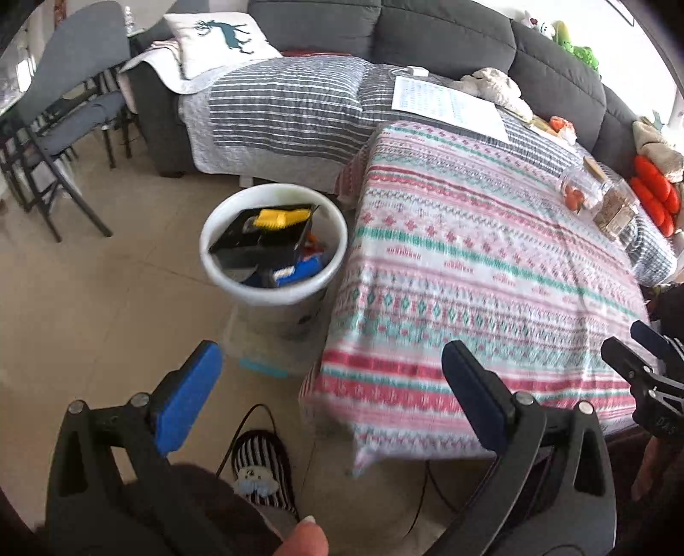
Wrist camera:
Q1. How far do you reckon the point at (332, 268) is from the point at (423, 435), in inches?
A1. Around 7.7 inches.

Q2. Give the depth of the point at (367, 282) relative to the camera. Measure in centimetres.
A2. Maybe 27.2 centimetres.

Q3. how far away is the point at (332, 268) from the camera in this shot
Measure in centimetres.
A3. Somewhere near 29.3 centimetres.

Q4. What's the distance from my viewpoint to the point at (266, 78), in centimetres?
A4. 53.3 centimetres from the camera.

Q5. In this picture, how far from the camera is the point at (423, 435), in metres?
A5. Approximately 0.184 metres.

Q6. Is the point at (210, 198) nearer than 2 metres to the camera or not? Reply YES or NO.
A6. YES

